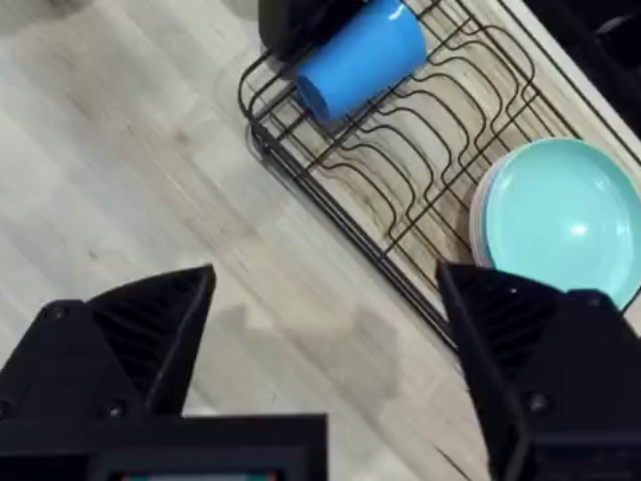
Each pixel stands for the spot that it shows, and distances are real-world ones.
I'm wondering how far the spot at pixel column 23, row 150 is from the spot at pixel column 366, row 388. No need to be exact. 37 cm
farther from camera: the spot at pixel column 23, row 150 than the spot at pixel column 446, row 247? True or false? False
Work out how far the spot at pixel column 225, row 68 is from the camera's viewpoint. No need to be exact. 47 cm
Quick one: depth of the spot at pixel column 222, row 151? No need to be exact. 46 cm
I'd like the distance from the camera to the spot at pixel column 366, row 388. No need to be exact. 46 cm
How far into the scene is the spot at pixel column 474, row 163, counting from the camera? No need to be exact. 51 cm
